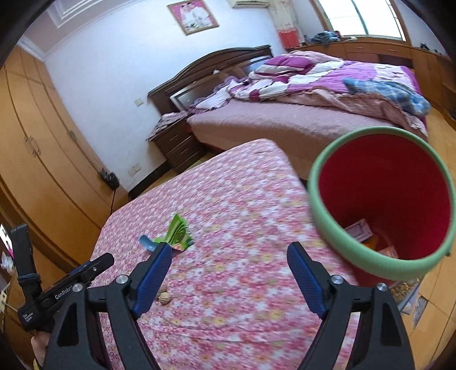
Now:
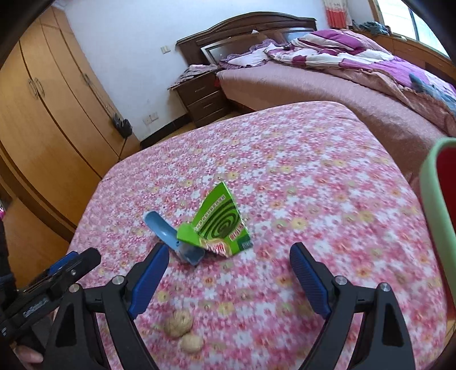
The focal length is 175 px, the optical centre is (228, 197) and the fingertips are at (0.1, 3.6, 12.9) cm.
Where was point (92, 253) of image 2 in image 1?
[106, 257]
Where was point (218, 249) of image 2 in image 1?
[178, 248]
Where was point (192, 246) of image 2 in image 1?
[171, 247]
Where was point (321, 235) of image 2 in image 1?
[227, 231]
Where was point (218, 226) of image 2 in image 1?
[177, 237]
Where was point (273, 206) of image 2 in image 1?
[205, 221]
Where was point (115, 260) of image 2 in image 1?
[123, 271]
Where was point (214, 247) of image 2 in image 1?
[176, 247]
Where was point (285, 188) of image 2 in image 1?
[212, 210]
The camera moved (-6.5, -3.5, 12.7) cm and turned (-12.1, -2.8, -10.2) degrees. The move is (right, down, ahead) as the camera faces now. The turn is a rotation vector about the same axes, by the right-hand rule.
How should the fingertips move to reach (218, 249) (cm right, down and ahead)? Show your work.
Same point in image 1: (178, 248)
Lens distortion: small
With the camera's turn undone = (178, 248) rotated by (12.1, 2.8, 10.2) degrees = (184, 201)
Parallax in y = 201 - 249 = -48 px
Pixels from centre = 201 - 197 = 4 px
Depth = (focal length · move down - pixels from centre · move ahead) / parallax = (175 · (-3.5) - 4 · 12.7) / (-48) = (-612.5 - 50.8) / (-48) = -663.3 / (-48) = 13.8 cm
Right of the camera = (x - centre x) · depth / focal length = (218 - 228) · 13.8 / 175 = -0.8 cm
Down from the camera = (y - centre y) · depth / focal length = (249 - 197) · 13.8 / 175 = 4.1 cm
Offset = (right, down, depth) - fingertips = (-0.8, 4.1, 13.8) - (0.1, 3.6, 12.9) = (-0.9, 0.5, 0.9) cm
Between the fingers? maybe
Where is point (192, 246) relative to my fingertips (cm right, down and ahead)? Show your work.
Same point in image 1: (171, 247)
Lens distortion: small
With the camera's turn undone = (171, 247) rotated by (12.1, 2.8, 10.2) degrees = (178, 199)
Parallax in y = 199 - 246 = -47 px
Pixels from centre = 199 - 197 = 2 px
Depth = (focal length · move down - pixels from centre · move ahead) / parallax = (175 · (-3.5) - 2 · 12.7) / (-47) = (-612.5 - 25.4) / (-47) = -637.9 / (-47) = 13.6 cm
Right of the camera = (x - centre x) · depth / focal length = (192 - 228) · 13.6 / 175 = -2.8 cm
Down from the camera = (y - centre y) · depth / focal length = (246 - 197) · 13.6 / 175 = 3.8 cm
Offset = (right, down, depth) - fingertips = (-2.8, 3.8, 13.6) - (0.1, 3.6, 12.9) = (-2.9, 0.2, 0.7) cm
Between the fingers? maybe
